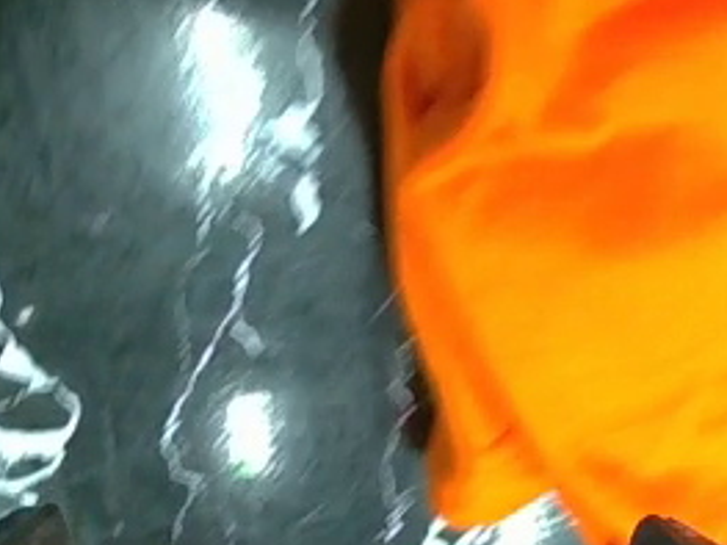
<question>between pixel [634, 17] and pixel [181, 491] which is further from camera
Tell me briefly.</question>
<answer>pixel [181, 491]</answer>
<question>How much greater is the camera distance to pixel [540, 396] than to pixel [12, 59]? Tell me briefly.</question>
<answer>by 4.1 cm</answer>
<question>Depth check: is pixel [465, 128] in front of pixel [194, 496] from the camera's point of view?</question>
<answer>Yes.</answer>
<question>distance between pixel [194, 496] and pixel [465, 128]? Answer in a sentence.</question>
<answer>The distance is about 12.4 cm.</answer>
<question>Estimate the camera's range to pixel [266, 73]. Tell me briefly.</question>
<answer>20.1 cm or so.</answer>
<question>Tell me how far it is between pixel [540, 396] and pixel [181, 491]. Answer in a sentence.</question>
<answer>That's roughly 8.7 cm.</answer>
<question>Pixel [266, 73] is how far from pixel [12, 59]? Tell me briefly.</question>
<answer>Looks like 4.4 cm.</answer>
